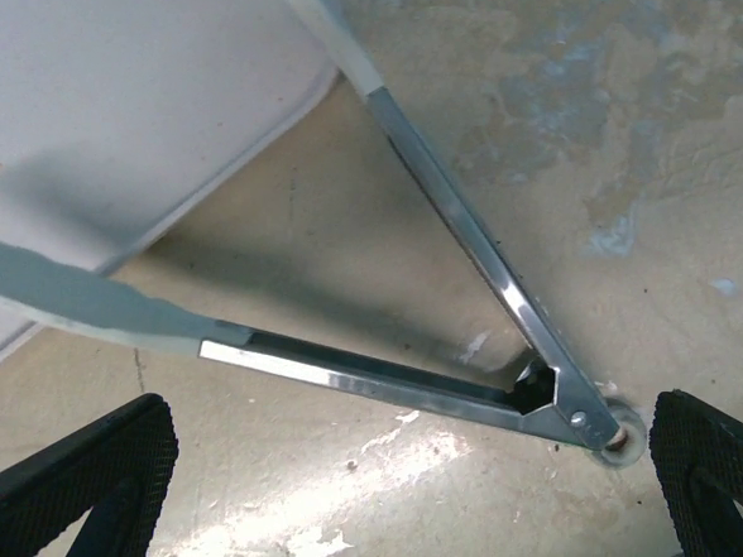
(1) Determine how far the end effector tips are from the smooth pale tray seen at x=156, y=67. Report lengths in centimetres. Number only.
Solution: 16.1
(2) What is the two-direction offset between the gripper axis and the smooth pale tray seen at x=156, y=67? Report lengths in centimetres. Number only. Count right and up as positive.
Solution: [-9.5, 4.9]
